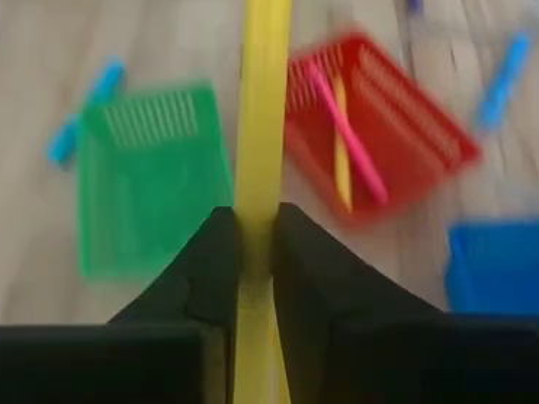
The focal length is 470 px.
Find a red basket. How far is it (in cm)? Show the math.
Position in the image: (384, 119)
Opposite edges: (307, 51), (421, 200)
Size in pixels = √((421 - 307)² + (200 - 51)²) = 188 px
Actual size ≈ 15.2 cm
Distance from the camera = focal length · actual size / size in pixels = 470 · 15.2 / 188 = 38.0 cm
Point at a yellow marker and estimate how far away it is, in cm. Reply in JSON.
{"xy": [265, 99], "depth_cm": 9.3}
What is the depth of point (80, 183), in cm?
34.7
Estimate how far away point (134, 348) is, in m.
0.034
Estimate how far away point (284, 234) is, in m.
0.088
